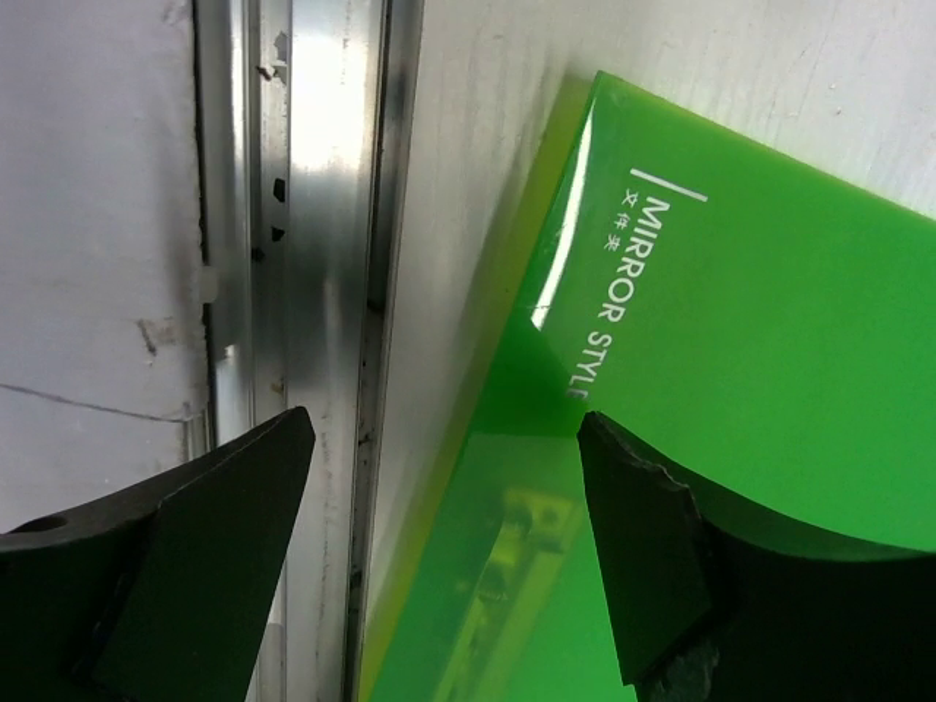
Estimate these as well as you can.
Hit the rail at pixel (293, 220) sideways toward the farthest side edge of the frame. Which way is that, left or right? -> right
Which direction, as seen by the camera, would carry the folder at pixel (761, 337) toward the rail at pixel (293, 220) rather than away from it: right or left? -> left
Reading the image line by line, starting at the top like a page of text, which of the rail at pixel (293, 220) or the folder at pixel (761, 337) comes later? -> the folder
